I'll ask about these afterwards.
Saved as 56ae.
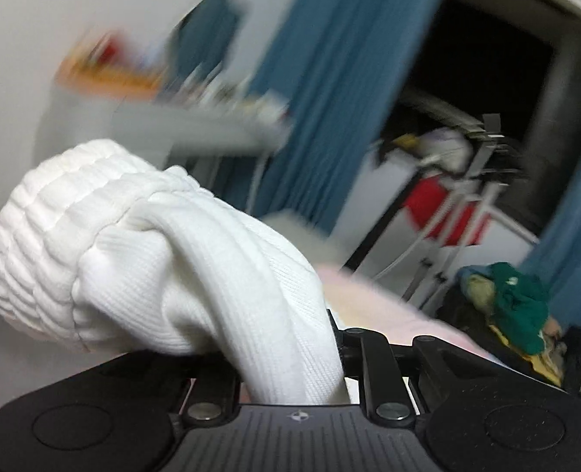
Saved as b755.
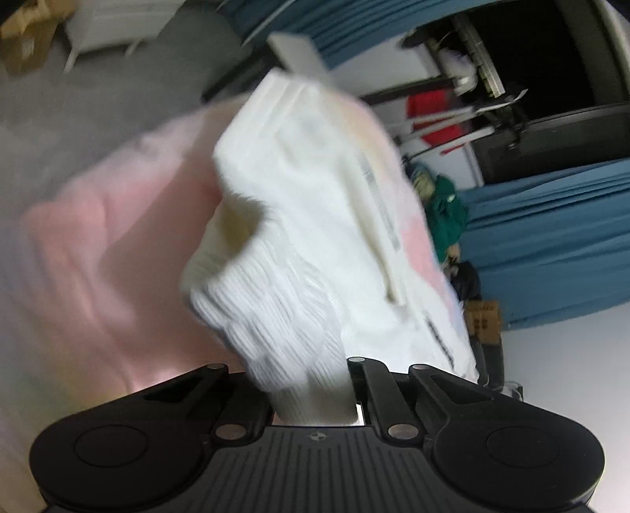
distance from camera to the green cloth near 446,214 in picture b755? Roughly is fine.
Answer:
1.4 m.
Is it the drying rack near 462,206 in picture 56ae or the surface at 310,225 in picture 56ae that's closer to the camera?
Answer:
The drying rack near 462,206 in picture 56ae.
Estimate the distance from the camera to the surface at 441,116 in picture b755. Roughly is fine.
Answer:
1.0 m.
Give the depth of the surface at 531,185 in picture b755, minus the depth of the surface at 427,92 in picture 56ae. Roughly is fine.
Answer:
-0.3 m.
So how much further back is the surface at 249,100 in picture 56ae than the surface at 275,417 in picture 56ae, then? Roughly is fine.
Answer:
1.5 m.
